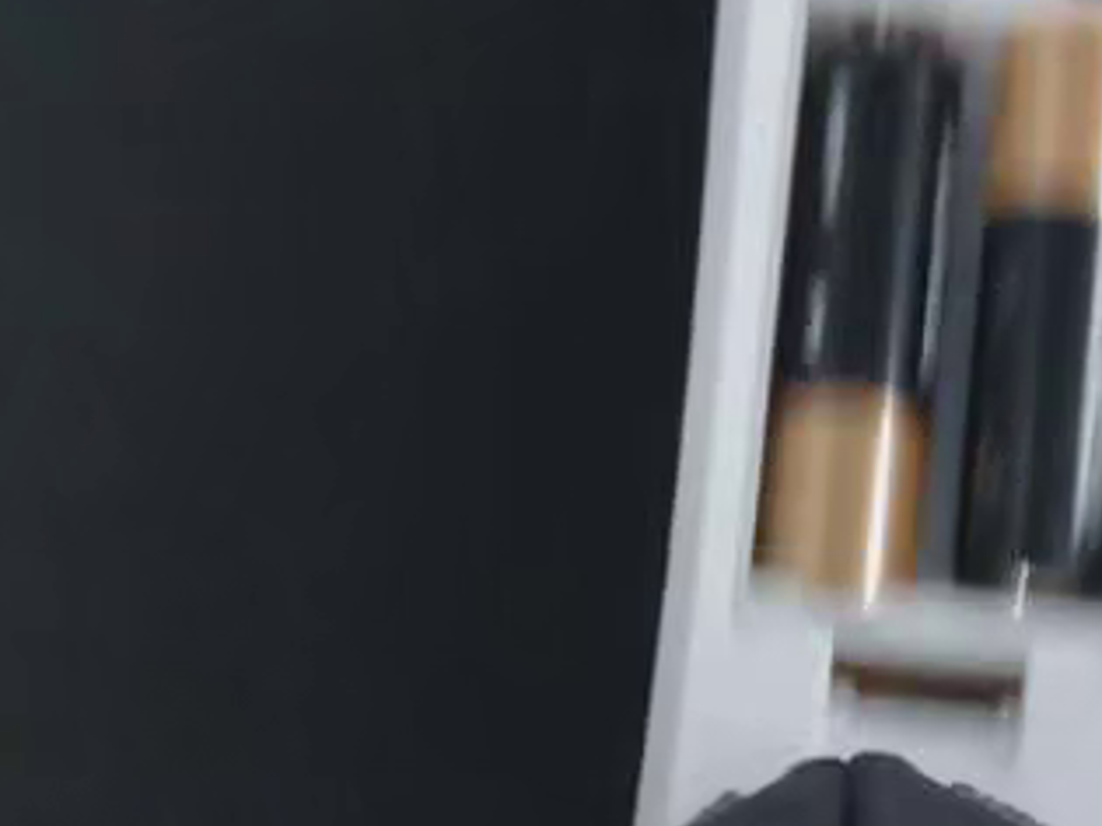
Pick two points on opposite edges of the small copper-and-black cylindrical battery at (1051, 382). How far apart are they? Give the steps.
Actual size ≈ 5.0 cm
Endpoints: (1034, 591), (1084, 5)
Apparent size = sqrt((1084 - 1034)^2 + (591 - 5)^2) = 588 px
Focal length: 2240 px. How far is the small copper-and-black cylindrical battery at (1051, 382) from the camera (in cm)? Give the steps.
Distance = focal length * actual size / apparent size = 2240 * 5.0 / 588 = 19.0 cm
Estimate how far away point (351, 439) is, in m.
0.213
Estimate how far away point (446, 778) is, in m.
0.209
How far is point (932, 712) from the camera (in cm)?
18.4
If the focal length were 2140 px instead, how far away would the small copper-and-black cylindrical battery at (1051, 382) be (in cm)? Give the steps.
Distance = focal length * actual size / apparent size = 2140 * 5.0 / 588 = 18.2 cm
